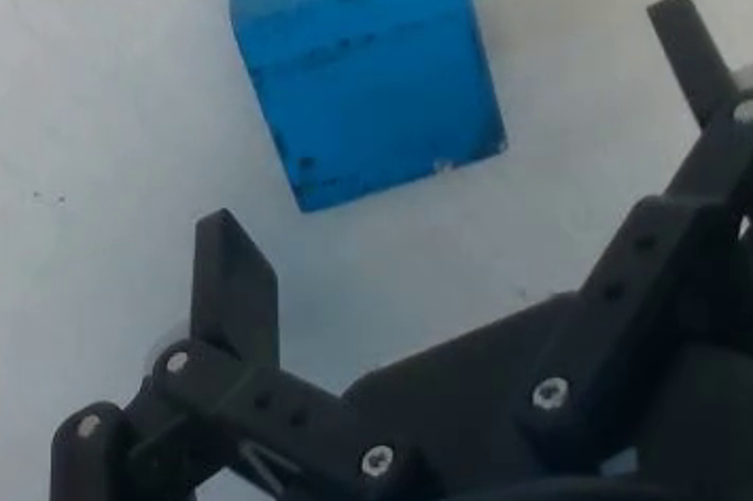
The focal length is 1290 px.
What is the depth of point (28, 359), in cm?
37.2
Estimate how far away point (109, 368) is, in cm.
37.5
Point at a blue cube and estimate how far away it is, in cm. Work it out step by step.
Location: (353, 1)
Endpoints: (256, 85), (473, 12)
Apparent size = √((473 - 256)² + (85 - 12)²) = 229 px
Actual size ≈ 4.7 cm
Distance from the camera = focal length × actual size / apparent size = 1290 × 4.7 / 229 = 26.5 cm
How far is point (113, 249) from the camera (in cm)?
35.4
